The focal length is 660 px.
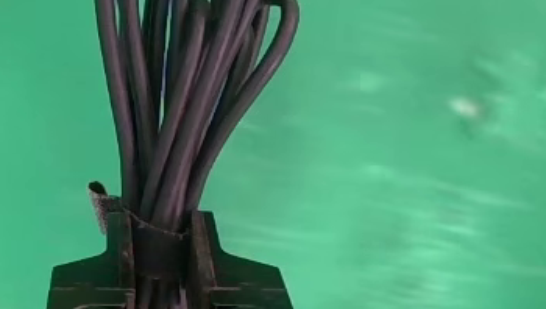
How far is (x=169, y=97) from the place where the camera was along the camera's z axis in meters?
0.146

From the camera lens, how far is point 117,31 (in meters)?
0.145

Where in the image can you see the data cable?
(184, 60)

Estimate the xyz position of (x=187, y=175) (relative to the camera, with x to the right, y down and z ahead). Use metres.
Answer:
(-0.019, 0.005, 0.151)

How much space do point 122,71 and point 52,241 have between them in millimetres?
70

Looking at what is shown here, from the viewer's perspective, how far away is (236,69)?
154 millimetres

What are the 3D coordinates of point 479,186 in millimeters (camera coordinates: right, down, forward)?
(60, 11, 225)

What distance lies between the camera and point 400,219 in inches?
8.82

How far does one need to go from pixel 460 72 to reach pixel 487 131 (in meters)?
0.020

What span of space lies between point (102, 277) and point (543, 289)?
0.159 m

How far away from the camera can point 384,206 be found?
222mm

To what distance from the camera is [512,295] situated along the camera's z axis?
235mm

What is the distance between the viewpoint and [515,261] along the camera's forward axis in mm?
232

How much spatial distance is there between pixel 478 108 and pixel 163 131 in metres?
0.108

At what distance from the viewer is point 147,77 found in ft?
0.485
